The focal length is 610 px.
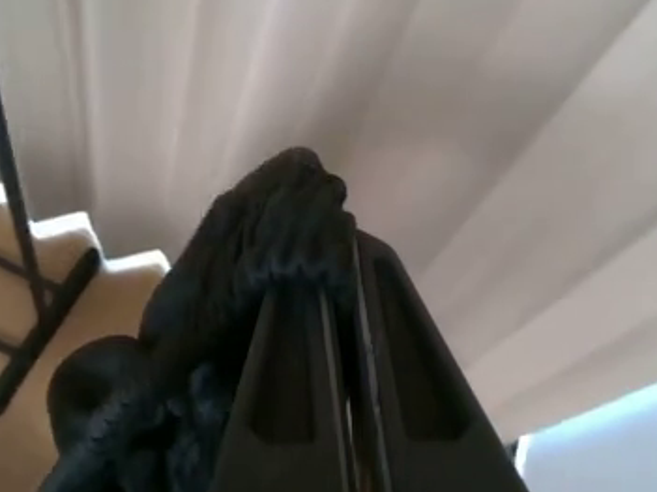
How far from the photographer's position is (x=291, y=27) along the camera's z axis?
736 mm

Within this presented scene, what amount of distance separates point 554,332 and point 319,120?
0.501 meters

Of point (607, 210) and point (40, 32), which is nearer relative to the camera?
point (607, 210)

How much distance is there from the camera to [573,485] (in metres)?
1.095

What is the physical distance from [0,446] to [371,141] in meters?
0.896

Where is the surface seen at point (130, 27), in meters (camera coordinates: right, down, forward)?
(-0.275, -0.304, 0.855)

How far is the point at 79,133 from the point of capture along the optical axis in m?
1.138

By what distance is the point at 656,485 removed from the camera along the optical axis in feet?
2.983

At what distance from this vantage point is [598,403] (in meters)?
1.085

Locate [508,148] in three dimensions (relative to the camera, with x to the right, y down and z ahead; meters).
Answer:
(0.216, -0.116, 0.762)

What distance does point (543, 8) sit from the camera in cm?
61.3

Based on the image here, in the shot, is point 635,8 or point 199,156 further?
point 199,156

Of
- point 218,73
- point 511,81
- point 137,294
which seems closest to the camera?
point 511,81

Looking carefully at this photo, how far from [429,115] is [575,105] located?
0.166 meters

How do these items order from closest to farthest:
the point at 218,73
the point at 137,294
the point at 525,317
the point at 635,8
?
1. the point at 635,8
2. the point at 218,73
3. the point at 525,317
4. the point at 137,294

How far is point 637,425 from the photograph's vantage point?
101.1cm

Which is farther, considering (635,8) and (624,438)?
(624,438)

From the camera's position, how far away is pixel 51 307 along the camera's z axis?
124.3cm

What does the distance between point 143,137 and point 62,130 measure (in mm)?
185

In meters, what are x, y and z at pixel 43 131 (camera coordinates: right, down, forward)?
(-0.522, -0.210, 1.112)

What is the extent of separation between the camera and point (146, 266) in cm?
139.6

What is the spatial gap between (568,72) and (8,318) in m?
1.128

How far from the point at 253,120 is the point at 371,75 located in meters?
0.198
